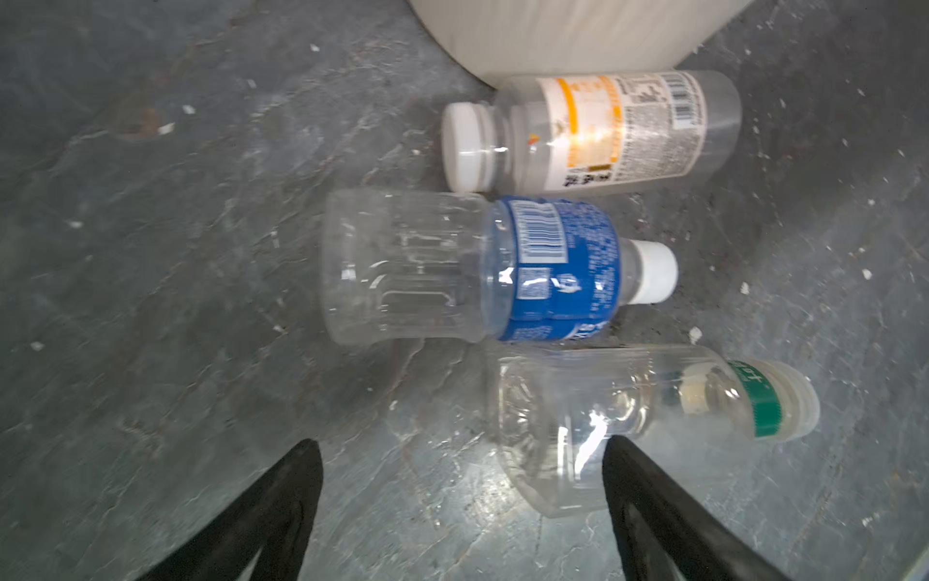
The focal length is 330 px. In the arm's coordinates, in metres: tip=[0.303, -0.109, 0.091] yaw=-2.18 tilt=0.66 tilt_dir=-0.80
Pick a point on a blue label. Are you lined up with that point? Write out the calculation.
Blue label: at (566, 277)
Where the gripper would land if lowered vertically: (438, 406)
Offset right in the picture ≈ 0.044 m
Offset up in the picture ≈ 0.055 m
Picture right, in the arm's axes = (cos(yaw), sin(yaw)) = (cos(-2.18), sin(-2.18)) = (-0.572, -0.820)
Picture up, in the arm's axes = (-sin(yaw), cos(yaw)) = (0.820, -0.572)
Move = offset right × picture right + offset up × picture up = 0.044 × (-0.572, -0.820) + 0.055 × (0.820, -0.572) = (0.020, -0.068) m
Target = tip + move = (0.303, -0.109) + (0.020, -0.068) = (0.323, -0.177) m
Distance to move = √(0.020² + (-0.068)²) = 0.071 m
Lined up (within 0.02 m)? 0.071 ≥ 0.02, so no
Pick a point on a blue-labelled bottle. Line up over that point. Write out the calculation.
Blue-labelled bottle: at (466, 267)
Where the gripper would land if lowered vertically: (438, 406)
Offset right in the picture ≈ 0.005 m
Offset up in the picture ≈ 0.058 m
Picture right, in the arm's axes = (cos(yaw), sin(yaw)) = (cos(-2.18), sin(-2.18)) = (-0.572, -0.820)
Picture up, in the arm's axes = (-sin(yaw), cos(yaw)) = (0.820, -0.572)
Move = offset right × picture right + offset up × picture up = 0.005 × (-0.572, -0.820) + 0.058 × (0.820, -0.572) = (0.045, -0.037) m
Target = tip + move = (0.303, -0.109) + (0.045, -0.037) = (0.348, -0.146) m
Distance to move = √(0.045² + (-0.037)²) = 0.058 m
Lined up to begin with (within 0.02 m)? 0.058 ≥ 0.02, so no
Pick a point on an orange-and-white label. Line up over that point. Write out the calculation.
Orange-and-white label: at (627, 122)
Where the gripper would land if lowered vertically: (438, 406)
Offset right in the picture ≈ 0.081 m
Offset up in the picture ≈ 0.123 m
Picture right, in the arm's axes = (cos(yaw), sin(yaw)) = (cos(-2.18), sin(-2.18)) = (-0.572, -0.820)
Picture up, in the arm's axes = (-sin(yaw), cos(yaw)) = (0.820, -0.572)
Move = offset right × picture right + offset up × picture up = 0.081 × (-0.572, -0.820) + 0.123 × (0.820, -0.572) = (0.055, -0.137) m
Target = tip + move = (0.303, -0.109) + (0.055, -0.137) = (0.358, -0.246) m
Distance to move = √(0.055² + (-0.137)²) = 0.148 m
Lined up to begin with (within 0.02 m)? 0.148 ≥ 0.02, so no
